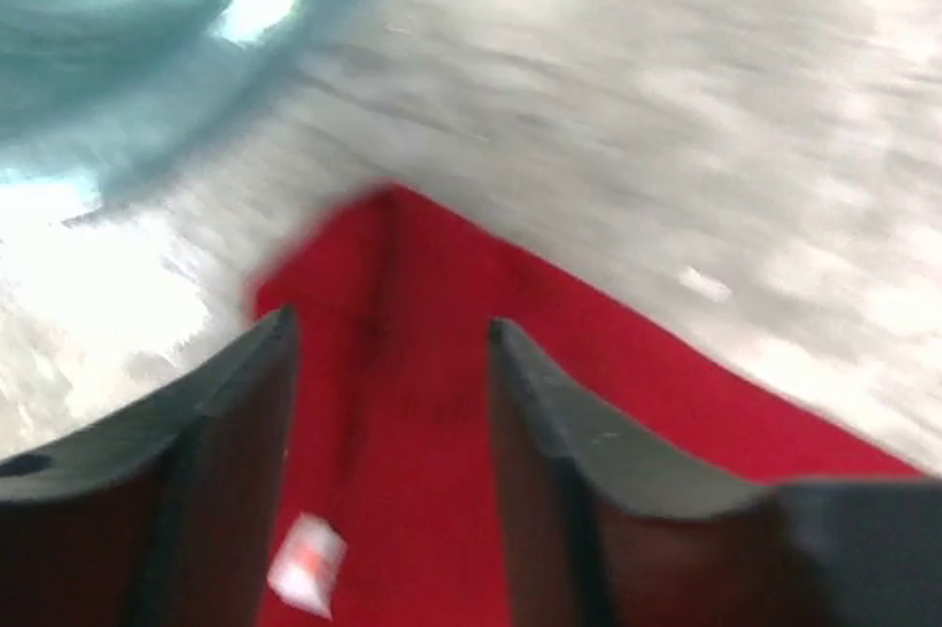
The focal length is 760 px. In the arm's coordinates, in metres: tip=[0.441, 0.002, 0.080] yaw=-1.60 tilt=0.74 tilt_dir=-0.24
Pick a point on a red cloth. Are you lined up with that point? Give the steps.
Red cloth: pixel (395, 291)
Going straight down, the gripper lands at: (359, 273)
Error right in the image: about 0.010 m
Error up in the image: about -0.006 m
Image right, in the arm's axes = (cos(yaw), sin(yaw)) = (cos(-1.60), sin(-1.60)) = (-0.029, -1.000)
Image up, in the arm's axes = (-sin(yaw), cos(yaw)) = (1.000, -0.029)
Move = error right * image right + error up * image up = 0.010 * (-0.029, -1.000) + (-0.006) * (1.000, -0.029) = (-0.006, -0.010) m
Target = tip + move = (0.441, 0.002) + (-0.006, -0.010) = (0.435, -0.008) m
Length of the move = sqrt((-0.006)^2 + (-0.010)^2) = 0.012 m
Lined up (within 0.02 m)? 0.012 < 0.02, so yes
